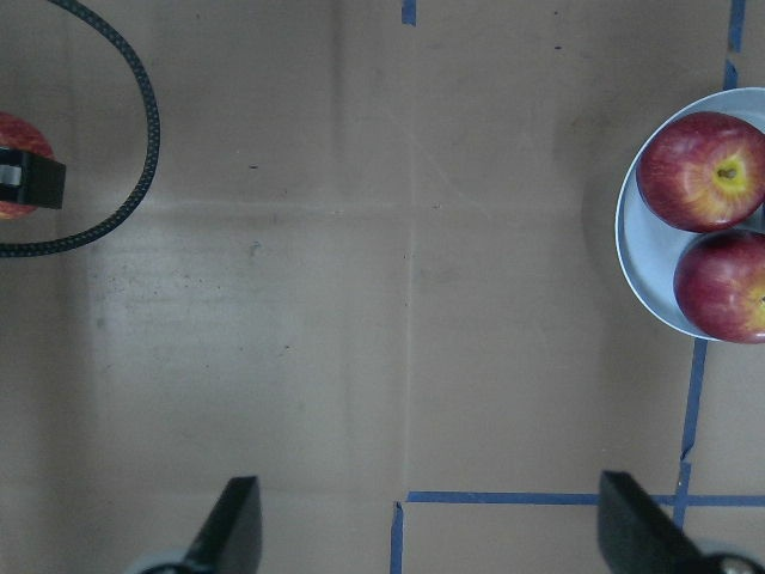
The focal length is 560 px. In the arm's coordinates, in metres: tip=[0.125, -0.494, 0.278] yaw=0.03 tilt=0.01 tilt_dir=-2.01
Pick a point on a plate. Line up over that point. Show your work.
Plate: pixel (649, 245)
Where the gripper would land: (405, 322)
Offset right in the image ≈ 0.180 m
Offset up in the image ≈ 0.056 m
Image right, in the arm's axes = (cos(yaw), sin(yaw)) = (cos(0.03), sin(0.03)) = (1.000, 0.030)
Image up, in the arm's axes = (-sin(yaw), cos(yaw)) = (-0.030, 1.000)
Move = offset right × image right + offset up × image up = 0.180 × (1.000, 0.030) + 0.056 × (-0.030, 1.000) = (0.178, 0.061) m
Target = tip + move = (0.125, -0.494) + (0.178, 0.061) = (0.303, -0.433) m
Distance to move = √(0.178² + 0.061²) = 0.188 m
Lined up before the move (within 0.02 m)? 0.188 ≥ 0.02, so no
